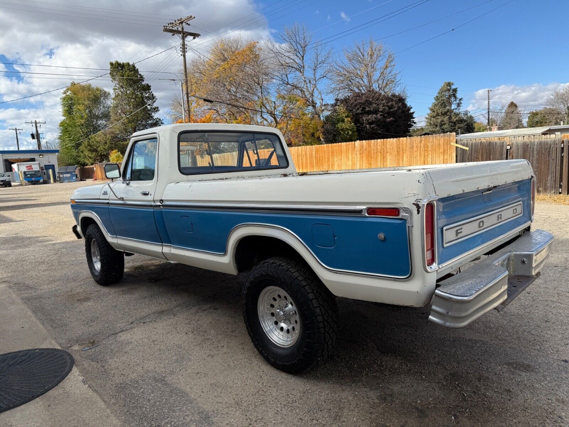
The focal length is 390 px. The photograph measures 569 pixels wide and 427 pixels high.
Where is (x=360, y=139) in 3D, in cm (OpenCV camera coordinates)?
(677, -662, 3500)

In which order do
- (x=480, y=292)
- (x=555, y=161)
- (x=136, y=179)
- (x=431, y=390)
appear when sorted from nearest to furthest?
1. (x=480, y=292)
2. (x=431, y=390)
3. (x=136, y=179)
4. (x=555, y=161)

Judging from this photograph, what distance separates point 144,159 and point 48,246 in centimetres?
562

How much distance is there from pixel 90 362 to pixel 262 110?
28.5 meters

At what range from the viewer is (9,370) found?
3.24m

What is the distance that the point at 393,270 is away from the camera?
225 centimetres

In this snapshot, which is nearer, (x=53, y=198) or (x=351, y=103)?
(x=53, y=198)

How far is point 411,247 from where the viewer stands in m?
2.15

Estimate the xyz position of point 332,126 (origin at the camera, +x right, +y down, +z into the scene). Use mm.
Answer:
(3932, -7066, 31859)

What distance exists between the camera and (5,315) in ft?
14.8

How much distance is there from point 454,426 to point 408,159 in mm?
13141

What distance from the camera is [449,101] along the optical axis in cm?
4788

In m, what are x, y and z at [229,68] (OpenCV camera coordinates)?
(-4.45, -11.70, 31.44)

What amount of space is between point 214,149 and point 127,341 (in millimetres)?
2145

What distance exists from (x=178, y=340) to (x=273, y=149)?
2.51 metres

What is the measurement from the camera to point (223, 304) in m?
4.53

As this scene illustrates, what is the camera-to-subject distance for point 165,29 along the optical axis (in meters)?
28.0

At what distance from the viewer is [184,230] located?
12.0 feet

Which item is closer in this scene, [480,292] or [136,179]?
[480,292]

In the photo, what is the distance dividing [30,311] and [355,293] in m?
4.08

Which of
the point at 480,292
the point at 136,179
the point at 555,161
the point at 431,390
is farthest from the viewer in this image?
the point at 555,161

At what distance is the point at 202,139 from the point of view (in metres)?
4.26

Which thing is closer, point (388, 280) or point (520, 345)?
point (388, 280)
